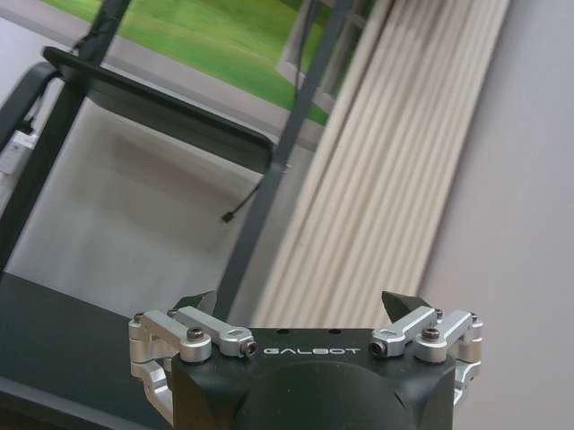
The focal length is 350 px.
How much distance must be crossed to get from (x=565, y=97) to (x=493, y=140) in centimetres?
17.1

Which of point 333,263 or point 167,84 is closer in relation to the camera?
point 333,263

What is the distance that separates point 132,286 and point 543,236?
3.094 ft

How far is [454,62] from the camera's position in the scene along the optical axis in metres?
0.927

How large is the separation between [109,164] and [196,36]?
0.432 metres

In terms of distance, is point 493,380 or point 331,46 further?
point 331,46

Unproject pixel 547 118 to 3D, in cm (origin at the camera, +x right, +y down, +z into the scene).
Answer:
(56.5, -21.2, 73.8)

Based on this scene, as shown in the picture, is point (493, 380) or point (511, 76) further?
point (511, 76)

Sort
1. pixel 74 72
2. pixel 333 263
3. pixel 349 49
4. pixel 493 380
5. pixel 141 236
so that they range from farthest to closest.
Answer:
1. pixel 349 49
2. pixel 141 236
3. pixel 333 263
4. pixel 74 72
5. pixel 493 380

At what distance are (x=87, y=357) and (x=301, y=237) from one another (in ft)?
1.643

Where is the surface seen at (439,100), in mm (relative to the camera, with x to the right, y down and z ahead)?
(412, -309, 914)

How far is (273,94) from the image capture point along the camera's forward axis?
1002mm

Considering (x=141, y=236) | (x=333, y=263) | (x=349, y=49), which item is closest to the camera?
(x=333, y=263)

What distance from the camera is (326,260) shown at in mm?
851

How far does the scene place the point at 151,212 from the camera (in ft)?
3.113

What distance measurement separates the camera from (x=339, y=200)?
0.863 m

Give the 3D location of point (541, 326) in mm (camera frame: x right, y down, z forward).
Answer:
(437, 183, 585)

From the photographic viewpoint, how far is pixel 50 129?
0.801m

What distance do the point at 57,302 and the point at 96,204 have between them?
0.264 meters

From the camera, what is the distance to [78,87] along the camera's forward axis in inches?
30.91

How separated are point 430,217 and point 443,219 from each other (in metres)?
0.059

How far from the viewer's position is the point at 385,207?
0.878 metres

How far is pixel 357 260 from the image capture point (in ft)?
2.826
